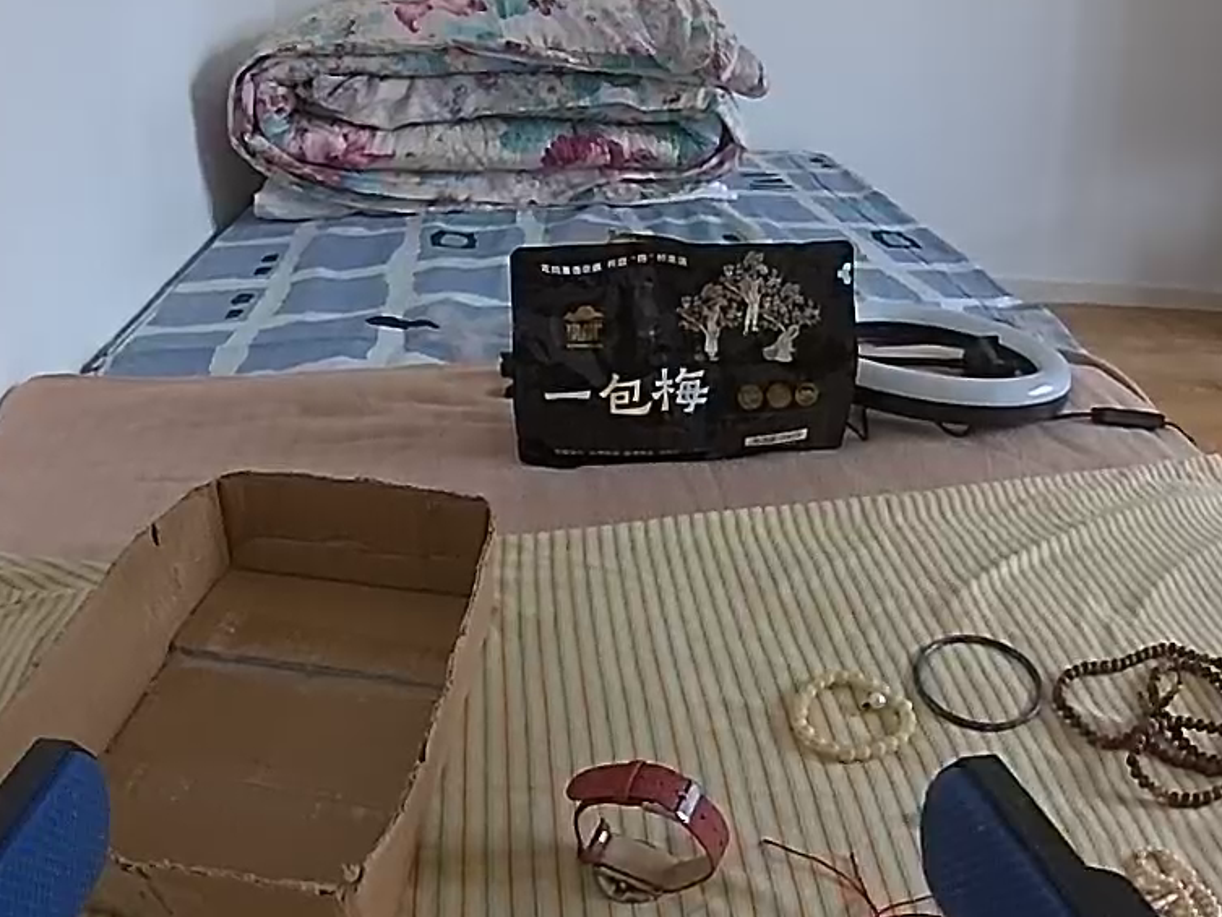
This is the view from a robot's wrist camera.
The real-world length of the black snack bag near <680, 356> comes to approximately 9.6 in.
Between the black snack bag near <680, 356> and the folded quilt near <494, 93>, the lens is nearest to the black snack bag.
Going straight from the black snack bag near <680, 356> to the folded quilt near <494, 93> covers 31.5 in.
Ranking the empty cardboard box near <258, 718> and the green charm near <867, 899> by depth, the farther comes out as the empty cardboard box.
